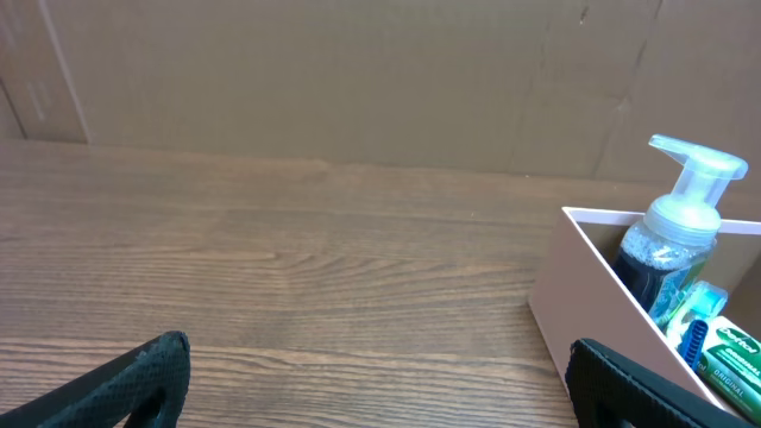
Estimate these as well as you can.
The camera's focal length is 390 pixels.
According to the wrist camera, the toothpaste tube sits relative to the claw's center line at 5.8 inches down.
The toothpaste tube lies to the gripper's right.
The off-center distance of the soap pump bottle from the gripper centerline is 7.9 inches to the right.
Depth-wise, along the approach, the toothpaste tube lies in front of the fingers by 5.4 inches.
The TCP must translate sideways to align with the box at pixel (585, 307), by 5.4 inches to the right.
